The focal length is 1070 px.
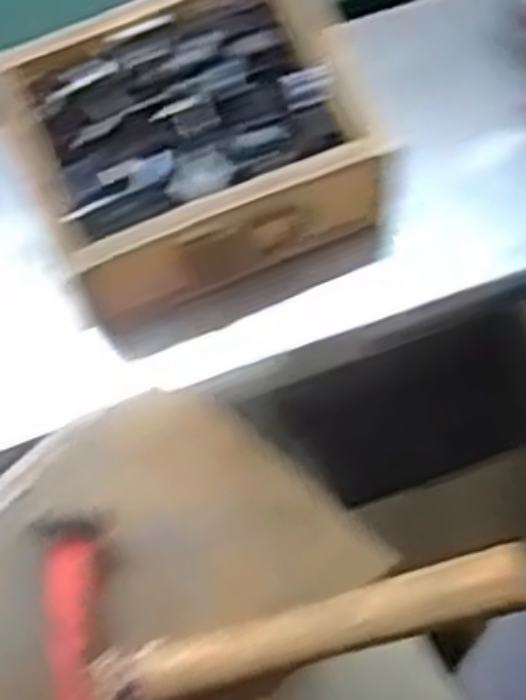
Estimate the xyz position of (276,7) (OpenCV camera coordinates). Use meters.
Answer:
(0.008, -0.181, 0.581)

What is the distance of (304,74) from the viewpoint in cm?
57.4

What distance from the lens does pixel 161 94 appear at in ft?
1.917

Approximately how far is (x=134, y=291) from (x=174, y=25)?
0.147 meters

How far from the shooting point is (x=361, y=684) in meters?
0.576

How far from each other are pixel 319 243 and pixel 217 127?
0.082 m

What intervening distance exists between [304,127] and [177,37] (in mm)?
88

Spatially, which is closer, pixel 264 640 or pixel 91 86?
pixel 264 640

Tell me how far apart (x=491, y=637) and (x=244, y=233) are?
0.980ft

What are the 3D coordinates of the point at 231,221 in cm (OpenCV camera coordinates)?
(-1.6, -6.5, 55.3)

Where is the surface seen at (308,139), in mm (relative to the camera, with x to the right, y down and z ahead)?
(24, -108, 560)

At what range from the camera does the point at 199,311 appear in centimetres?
59.3

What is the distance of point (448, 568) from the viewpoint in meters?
0.460

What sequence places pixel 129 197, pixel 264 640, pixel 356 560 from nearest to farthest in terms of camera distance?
pixel 264 640, pixel 356 560, pixel 129 197

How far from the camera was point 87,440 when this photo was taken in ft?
1.644

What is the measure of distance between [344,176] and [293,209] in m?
0.032

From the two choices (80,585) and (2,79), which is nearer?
(80,585)

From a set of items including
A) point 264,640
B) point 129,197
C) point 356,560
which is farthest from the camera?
point 129,197

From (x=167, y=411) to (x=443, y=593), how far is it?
157mm

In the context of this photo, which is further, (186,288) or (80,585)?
(186,288)

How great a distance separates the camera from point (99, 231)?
54.5cm

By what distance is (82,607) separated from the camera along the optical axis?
1.470ft

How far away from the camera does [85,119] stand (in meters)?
0.581
